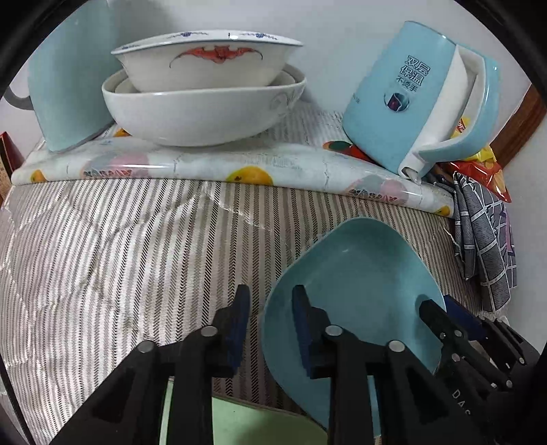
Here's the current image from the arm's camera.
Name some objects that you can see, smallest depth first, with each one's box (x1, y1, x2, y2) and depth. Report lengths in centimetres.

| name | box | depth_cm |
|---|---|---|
| white bowl | [102, 65, 306, 147] | 11.7 |
| rolled plastic sheet | [12, 137, 453, 217] | 16.0 |
| red snack bag | [323, 141, 379, 165] | 23.1 |

